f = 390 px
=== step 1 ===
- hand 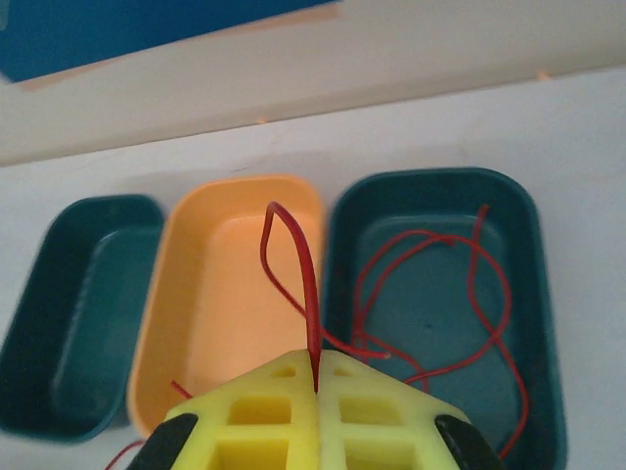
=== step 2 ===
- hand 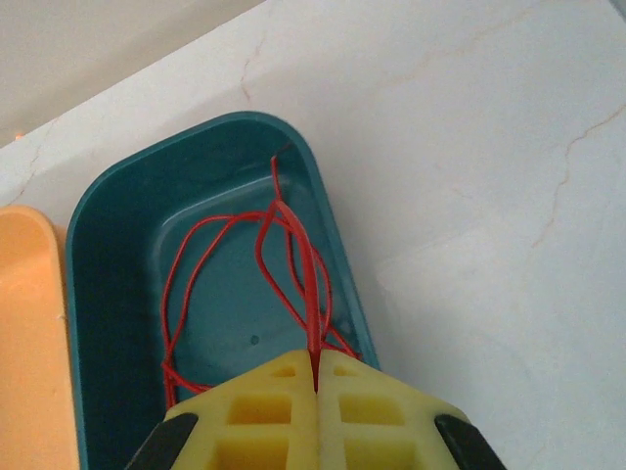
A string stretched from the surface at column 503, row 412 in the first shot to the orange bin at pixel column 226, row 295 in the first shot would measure 27 cm.
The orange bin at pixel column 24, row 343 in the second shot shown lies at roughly 30 cm from the camera.
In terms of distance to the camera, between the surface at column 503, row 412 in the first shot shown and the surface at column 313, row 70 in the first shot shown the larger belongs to the surface at column 313, row 70 in the first shot shown.
